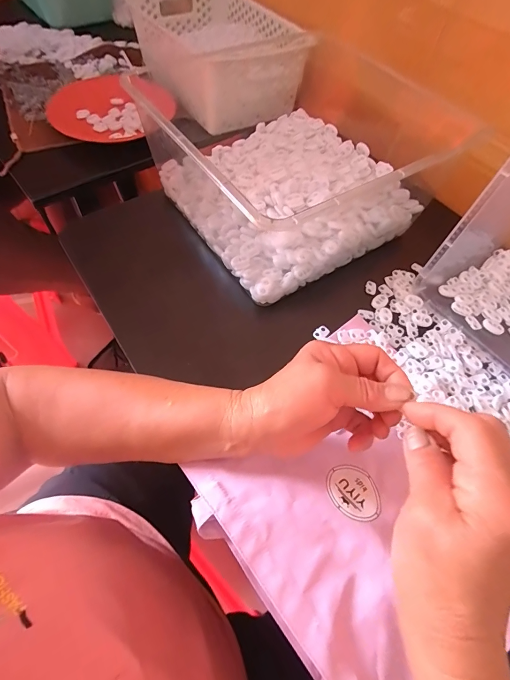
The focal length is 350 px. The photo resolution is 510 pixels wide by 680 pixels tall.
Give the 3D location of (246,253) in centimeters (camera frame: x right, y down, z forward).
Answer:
(-1.1, -9.9, 39.4)

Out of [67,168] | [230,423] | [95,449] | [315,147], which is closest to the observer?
[230,423]

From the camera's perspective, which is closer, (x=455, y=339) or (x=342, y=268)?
(x=455, y=339)

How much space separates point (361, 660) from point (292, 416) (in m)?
0.163

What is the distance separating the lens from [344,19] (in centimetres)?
49.4

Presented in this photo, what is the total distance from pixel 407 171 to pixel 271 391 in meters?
0.238

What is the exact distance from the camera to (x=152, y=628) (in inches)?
9.69

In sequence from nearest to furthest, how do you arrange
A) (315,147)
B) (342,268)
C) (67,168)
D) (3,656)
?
(3,656) → (342,268) → (315,147) → (67,168)

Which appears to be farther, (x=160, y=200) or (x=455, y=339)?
(x=160, y=200)

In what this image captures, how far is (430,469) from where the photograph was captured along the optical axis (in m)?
0.208

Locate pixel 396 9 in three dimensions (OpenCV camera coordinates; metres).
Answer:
(0.193, -0.452, 0.469)

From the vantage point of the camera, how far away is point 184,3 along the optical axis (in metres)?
0.653

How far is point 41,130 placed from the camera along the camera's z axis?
51.9 cm

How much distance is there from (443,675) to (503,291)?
0.394m

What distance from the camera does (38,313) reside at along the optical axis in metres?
1.198

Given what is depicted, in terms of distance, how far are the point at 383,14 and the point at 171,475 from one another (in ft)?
2.297

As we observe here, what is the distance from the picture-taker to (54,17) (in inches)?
32.05

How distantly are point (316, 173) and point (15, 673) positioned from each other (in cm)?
48.5

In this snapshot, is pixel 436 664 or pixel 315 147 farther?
pixel 315 147

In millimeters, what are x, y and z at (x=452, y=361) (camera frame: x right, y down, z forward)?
(208, 23, 372)

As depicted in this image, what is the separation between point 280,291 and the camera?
385 millimetres

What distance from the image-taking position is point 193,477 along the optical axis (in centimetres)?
28.6

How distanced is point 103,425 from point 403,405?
22.2 cm
